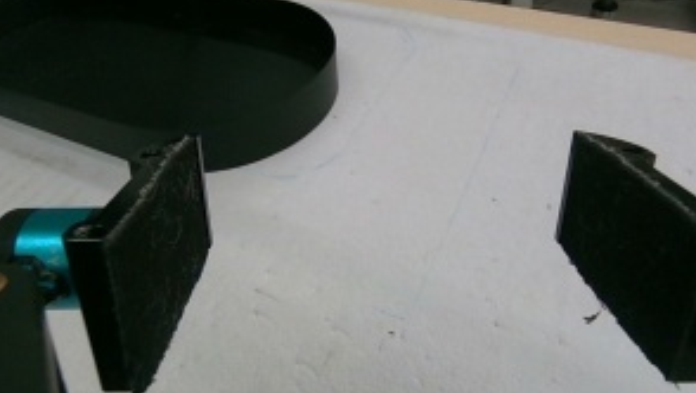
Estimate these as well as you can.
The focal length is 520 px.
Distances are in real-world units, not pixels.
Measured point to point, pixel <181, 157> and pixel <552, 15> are 15.5 inches apart.
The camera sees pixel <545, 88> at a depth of 12.5 inches.
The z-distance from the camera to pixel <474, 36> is 14.4 inches.
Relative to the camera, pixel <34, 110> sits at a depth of 11.9 inches.
